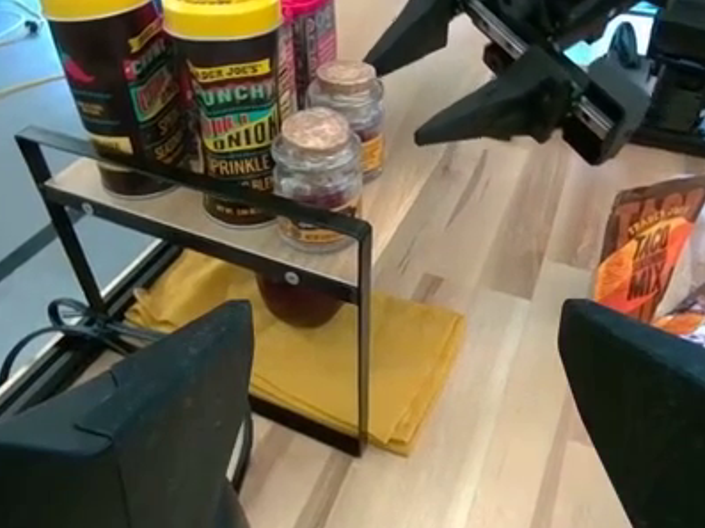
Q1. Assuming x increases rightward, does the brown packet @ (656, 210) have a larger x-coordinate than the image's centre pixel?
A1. yes

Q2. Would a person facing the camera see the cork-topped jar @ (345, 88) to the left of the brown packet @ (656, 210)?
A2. no

